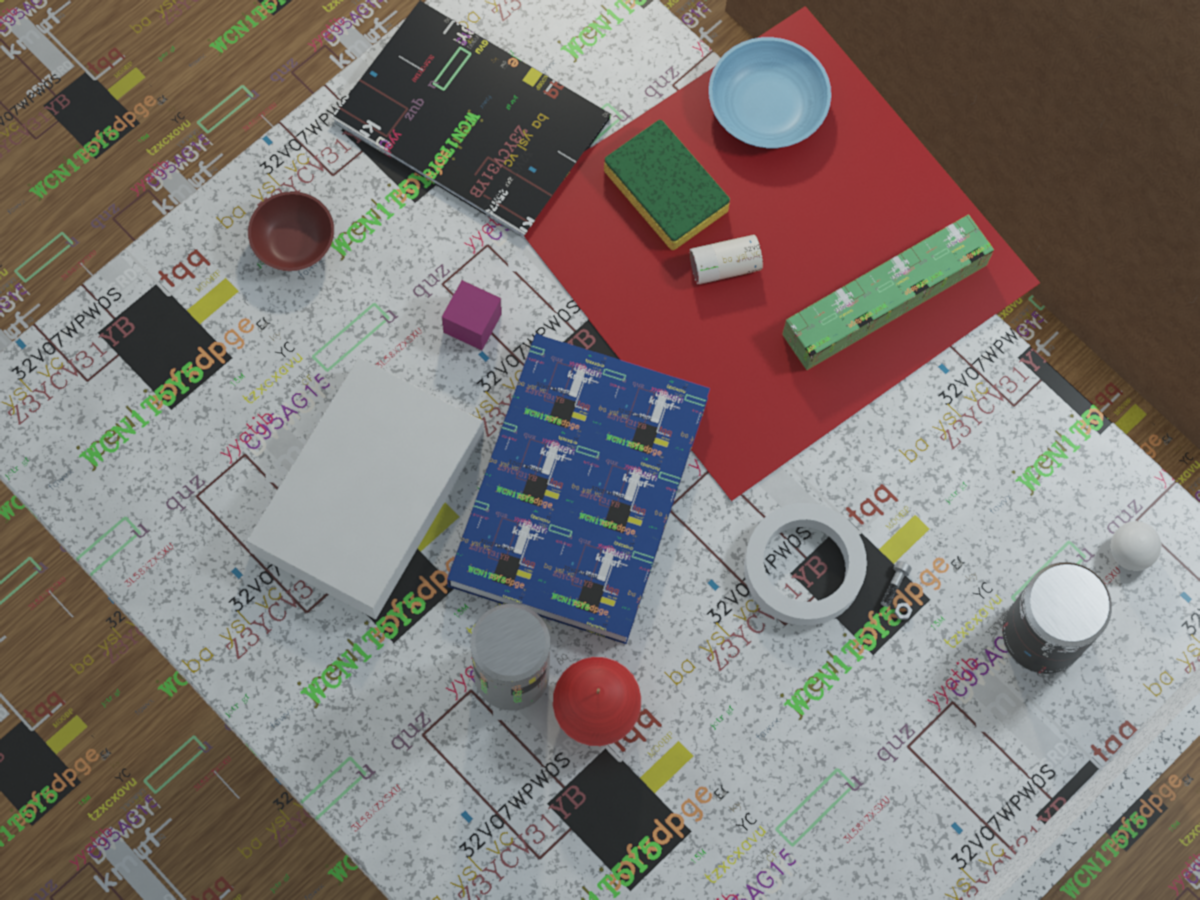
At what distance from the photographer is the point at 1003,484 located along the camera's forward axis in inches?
83.48

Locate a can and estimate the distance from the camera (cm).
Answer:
[511,656], 193.4 cm

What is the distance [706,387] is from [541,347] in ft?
0.503

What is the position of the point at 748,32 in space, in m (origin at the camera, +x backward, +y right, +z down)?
(-2.968, 0.188, -0.528)

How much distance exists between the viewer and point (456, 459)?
2.075 meters

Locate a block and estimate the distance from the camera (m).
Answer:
[471,315], 2.115 m

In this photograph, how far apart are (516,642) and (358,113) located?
570 millimetres

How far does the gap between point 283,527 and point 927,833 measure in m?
0.618

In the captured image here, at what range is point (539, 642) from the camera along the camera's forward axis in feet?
6.358

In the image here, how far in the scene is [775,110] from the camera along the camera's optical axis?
2.226 metres

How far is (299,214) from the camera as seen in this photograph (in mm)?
2178

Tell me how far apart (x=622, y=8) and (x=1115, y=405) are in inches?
35.47

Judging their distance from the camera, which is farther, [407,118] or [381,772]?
[407,118]

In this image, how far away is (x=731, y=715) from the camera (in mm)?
2047

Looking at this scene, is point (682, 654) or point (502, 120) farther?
point (502, 120)

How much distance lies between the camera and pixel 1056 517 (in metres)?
2.112

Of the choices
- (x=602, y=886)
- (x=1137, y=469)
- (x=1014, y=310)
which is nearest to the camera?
(x=602, y=886)

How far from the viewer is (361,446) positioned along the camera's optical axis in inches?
81.77

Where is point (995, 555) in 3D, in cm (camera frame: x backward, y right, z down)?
(-209.9, 35.4, 9.4)
